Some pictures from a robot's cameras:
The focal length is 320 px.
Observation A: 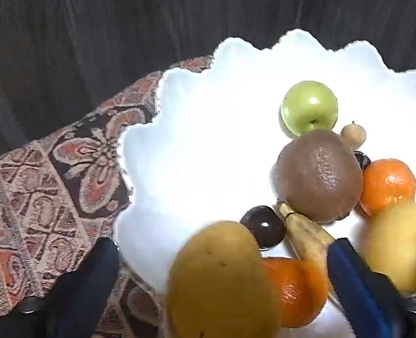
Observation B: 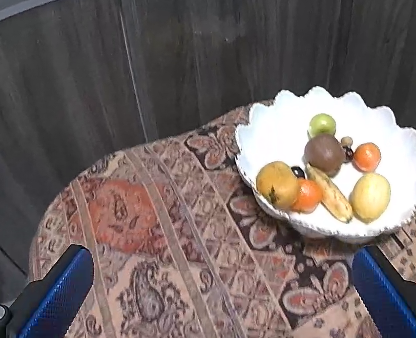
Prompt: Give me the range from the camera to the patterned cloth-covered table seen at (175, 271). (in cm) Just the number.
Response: 35.9

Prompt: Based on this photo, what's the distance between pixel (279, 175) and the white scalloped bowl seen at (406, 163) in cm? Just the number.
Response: 21.8

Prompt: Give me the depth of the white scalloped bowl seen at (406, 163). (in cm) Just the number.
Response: 40.4

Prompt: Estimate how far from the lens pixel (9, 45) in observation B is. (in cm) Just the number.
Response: 36.2

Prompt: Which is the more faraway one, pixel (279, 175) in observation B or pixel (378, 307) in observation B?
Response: pixel (279, 175) in observation B

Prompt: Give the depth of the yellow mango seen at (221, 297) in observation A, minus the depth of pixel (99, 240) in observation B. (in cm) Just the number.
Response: -26.9

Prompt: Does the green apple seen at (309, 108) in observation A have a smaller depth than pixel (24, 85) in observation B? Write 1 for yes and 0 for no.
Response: 1

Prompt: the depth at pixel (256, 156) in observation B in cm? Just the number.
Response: 44.3

